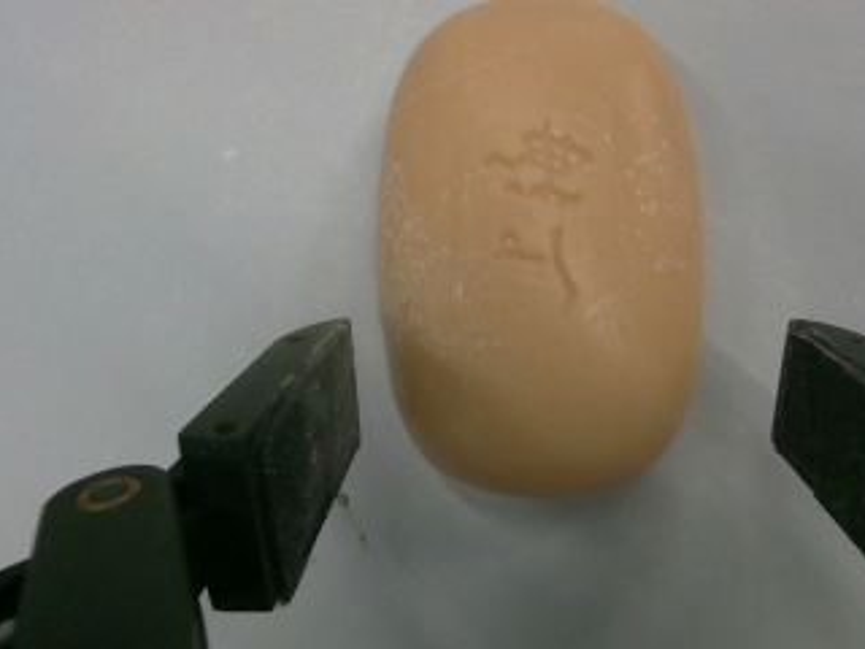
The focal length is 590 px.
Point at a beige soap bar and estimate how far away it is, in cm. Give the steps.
Pixel: (539, 196)
Opposite edges: (379, 247), (701, 247)
Apparent size = 701 − 379 = 322 px
Real size ≈ 5.5 cm
Depth = focal length × real size / apparent size = 590 × 5.5 / 322 = 10.1 cm
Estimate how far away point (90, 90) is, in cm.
12.7
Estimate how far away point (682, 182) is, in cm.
10.0
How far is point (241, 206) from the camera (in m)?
0.12
